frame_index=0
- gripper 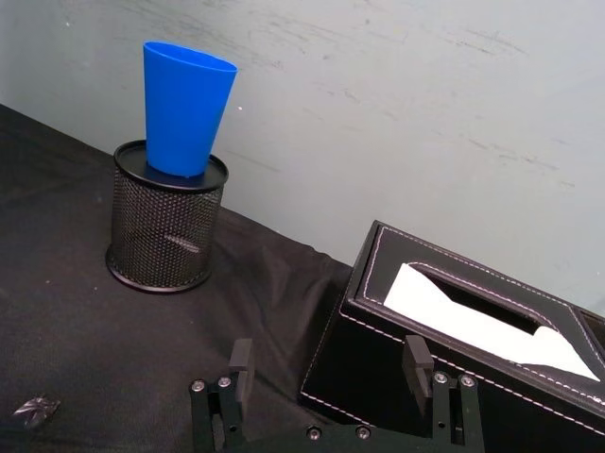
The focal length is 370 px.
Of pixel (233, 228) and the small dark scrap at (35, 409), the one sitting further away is pixel (233, 228).
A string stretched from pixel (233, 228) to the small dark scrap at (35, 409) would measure 24.2 centimeters.
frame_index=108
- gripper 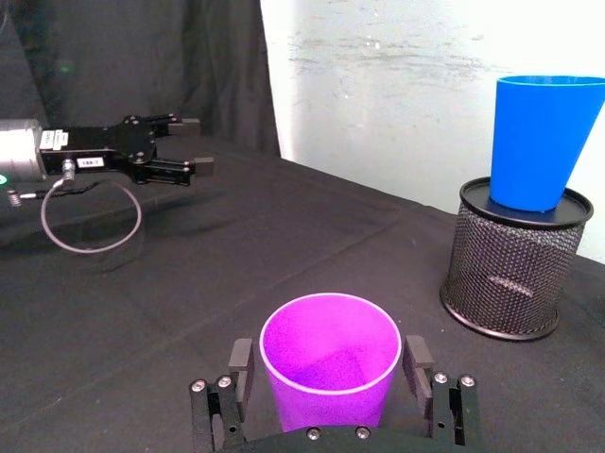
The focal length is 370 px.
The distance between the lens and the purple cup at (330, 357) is 17.4 centimeters.
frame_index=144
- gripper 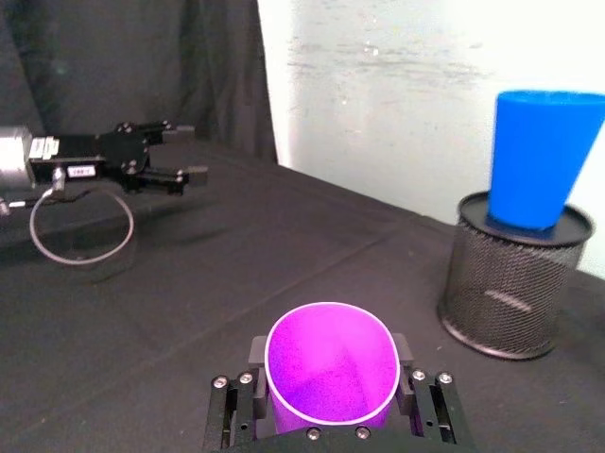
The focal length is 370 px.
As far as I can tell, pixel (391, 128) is 81.9 centimeters from the camera.
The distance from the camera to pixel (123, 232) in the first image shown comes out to 27.8 centimeters.
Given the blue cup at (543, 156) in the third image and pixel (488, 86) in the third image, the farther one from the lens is pixel (488, 86) in the third image.
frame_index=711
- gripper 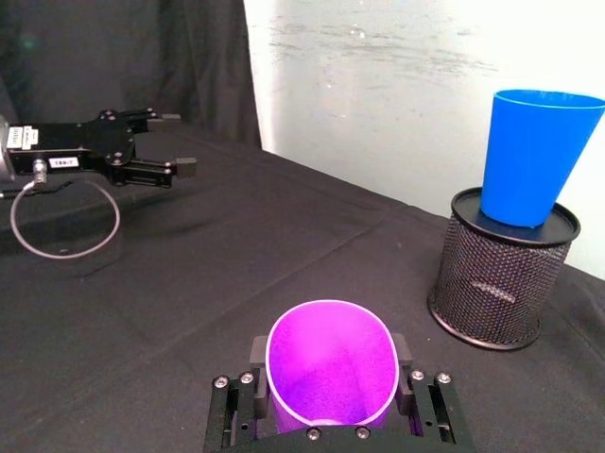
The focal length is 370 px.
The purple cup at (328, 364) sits 17.1 centimeters from the camera.
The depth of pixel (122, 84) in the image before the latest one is 77.9 centimeters.
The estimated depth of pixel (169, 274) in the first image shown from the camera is 29.3 centimeters.
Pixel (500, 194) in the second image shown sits 25.8 centimeters from the camera.
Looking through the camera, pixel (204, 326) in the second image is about 29.7 centimeters away.
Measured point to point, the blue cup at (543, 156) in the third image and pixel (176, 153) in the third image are 69.9 centimeters apart.
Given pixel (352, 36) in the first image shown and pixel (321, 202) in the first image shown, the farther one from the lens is pixel (321, 202) in the first image shown.
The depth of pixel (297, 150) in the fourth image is 104.4 centimeters.
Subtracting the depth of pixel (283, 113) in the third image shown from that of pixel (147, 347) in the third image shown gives -78.8 centimeters.
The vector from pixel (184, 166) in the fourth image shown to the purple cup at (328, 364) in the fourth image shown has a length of 24.8 centimeters.
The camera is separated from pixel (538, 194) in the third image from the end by 24.3 centimeters.
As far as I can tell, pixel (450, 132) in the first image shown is 61.2 centimeters from the camera.
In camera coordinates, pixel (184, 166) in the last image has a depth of 35.0 centimeters.
